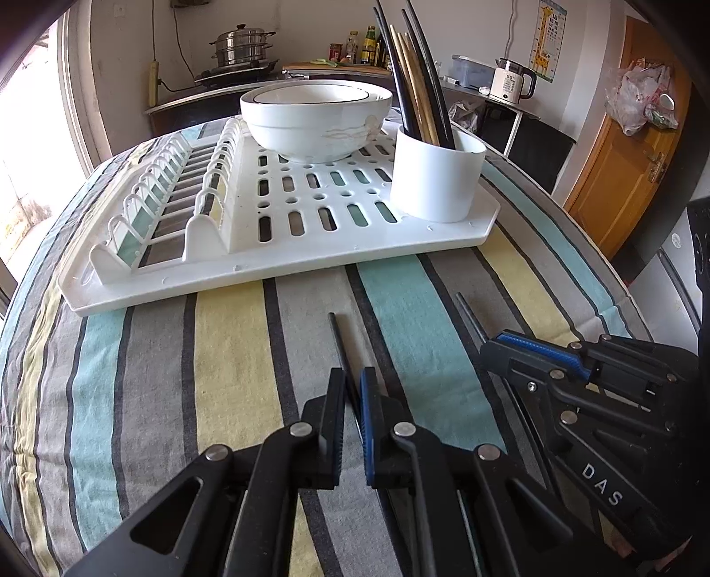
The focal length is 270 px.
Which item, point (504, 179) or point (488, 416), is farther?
point (504, 179)

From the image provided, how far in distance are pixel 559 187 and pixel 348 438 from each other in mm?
2204

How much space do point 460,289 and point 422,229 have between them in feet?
0.165

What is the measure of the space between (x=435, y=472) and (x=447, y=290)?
0.126 m

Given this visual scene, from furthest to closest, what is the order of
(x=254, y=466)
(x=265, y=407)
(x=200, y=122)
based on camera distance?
(x=200, y=122)
(x=265, y=407)
(x=254, y=466)

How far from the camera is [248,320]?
0.145 meters

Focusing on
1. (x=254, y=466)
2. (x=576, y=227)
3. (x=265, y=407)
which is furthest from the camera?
(x=576, y=227)

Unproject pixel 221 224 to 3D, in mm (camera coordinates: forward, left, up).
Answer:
(158, 84, 53)

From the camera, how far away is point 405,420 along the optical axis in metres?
0.085

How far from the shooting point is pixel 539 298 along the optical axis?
17.3 cm

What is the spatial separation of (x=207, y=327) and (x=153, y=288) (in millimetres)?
46

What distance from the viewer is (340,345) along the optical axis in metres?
0.140

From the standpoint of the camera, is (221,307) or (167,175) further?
(167,175)

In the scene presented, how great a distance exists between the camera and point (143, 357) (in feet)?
0.404

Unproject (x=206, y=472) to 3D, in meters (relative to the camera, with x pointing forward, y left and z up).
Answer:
(0.056, 0.039, -0.045)

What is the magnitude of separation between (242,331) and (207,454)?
0.085 m

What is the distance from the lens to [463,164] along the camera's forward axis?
15.2 cm

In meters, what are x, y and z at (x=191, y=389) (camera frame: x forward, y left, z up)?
(0.118, 0.081, -0.043)

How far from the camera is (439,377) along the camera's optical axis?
0.133 m

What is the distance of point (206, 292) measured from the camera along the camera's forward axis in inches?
6.03

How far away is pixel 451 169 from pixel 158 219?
0.237 metres

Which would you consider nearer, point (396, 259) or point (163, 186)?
point (396, 259)

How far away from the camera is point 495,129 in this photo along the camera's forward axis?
45.16 inches
